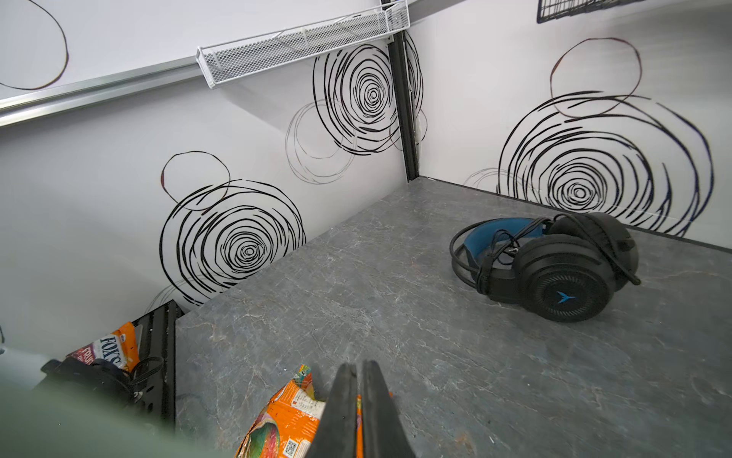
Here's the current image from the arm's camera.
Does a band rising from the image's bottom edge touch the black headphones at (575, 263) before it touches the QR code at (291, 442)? no
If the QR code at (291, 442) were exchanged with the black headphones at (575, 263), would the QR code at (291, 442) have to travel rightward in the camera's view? yes
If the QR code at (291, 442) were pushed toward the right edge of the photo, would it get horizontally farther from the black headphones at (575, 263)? no
